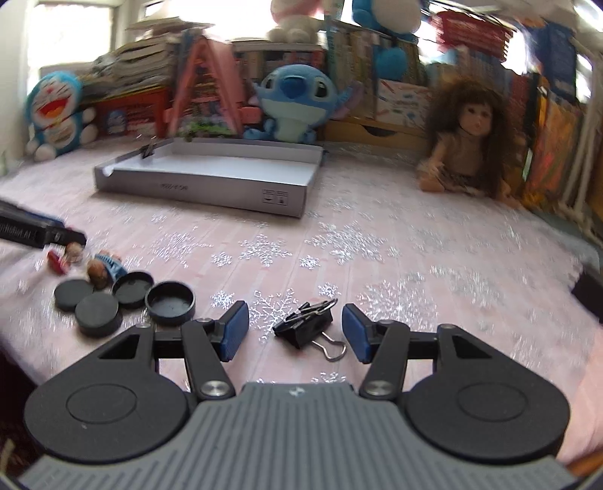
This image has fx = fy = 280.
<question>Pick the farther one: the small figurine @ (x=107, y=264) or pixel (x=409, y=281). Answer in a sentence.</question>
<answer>As for the small figurine @ (x=107, y=264) and pixel (x=409, y=281), the farther away is pixel (x=409, y=281).</answer>
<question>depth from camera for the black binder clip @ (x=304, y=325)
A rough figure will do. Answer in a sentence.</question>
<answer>The scene depth at the black binder clip @ (x=304, y=325) is 0.16 m.</answer>
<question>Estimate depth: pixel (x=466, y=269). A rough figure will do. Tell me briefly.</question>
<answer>The photo places pixel (x=466, y=269) at a depth of 0.24 m.</answer>
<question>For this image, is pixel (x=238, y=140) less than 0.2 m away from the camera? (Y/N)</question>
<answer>N.</answer>
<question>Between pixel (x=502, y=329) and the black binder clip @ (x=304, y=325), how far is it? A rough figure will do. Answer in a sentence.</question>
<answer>The distance from the black binder clip @ (x=304, y=325) to pixel (x=502, y=329) is 0.16 m.</answer>
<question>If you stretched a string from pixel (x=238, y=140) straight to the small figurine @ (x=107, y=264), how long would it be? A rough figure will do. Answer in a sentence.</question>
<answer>A string stretched from pixel (x=238, y=140) to the small figurine @ (x=107, y=264) would measure 0.37 m.</answer>
